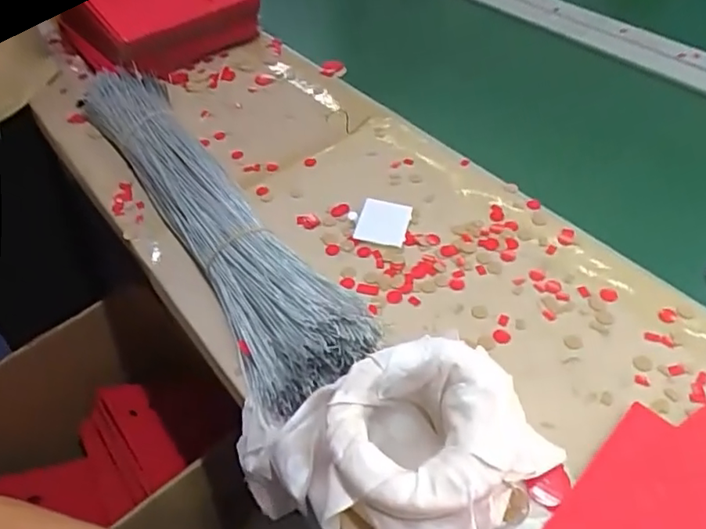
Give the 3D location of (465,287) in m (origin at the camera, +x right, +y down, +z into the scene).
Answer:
(0.099, 0.020, 0.515)

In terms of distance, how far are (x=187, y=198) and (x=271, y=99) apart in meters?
0.277

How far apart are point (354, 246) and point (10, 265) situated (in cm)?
67.9

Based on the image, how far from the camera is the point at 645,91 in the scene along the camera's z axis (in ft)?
2.916

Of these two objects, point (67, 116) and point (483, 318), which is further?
point (67, 116)

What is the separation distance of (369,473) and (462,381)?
8.4 centimetres

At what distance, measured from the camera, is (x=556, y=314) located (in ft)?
1.600

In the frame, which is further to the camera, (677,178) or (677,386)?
(677,178)

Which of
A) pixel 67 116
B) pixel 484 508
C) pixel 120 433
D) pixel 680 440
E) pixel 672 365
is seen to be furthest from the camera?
pixel 120 433

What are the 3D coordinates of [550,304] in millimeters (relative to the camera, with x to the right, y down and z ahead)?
(168, 34, 495)

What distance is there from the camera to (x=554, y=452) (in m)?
0.385

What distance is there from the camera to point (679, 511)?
0.368 m

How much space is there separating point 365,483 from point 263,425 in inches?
4.72

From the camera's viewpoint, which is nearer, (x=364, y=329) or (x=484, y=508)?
(x=484, y=508)

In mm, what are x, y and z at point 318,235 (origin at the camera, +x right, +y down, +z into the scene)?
(-33, -29, 571)

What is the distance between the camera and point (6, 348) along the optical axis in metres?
0.970

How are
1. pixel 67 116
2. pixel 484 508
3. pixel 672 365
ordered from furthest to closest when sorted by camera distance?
pixel 67 116 → pixel 672 365 → pixel 484 508

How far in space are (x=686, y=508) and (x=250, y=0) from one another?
31.40 inches

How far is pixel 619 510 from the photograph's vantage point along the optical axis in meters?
0.372

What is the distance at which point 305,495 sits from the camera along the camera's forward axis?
400 mm

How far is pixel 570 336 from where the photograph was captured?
1.527 ft

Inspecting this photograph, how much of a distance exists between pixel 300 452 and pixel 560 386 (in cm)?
20.1

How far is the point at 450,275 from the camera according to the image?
20.61 inches
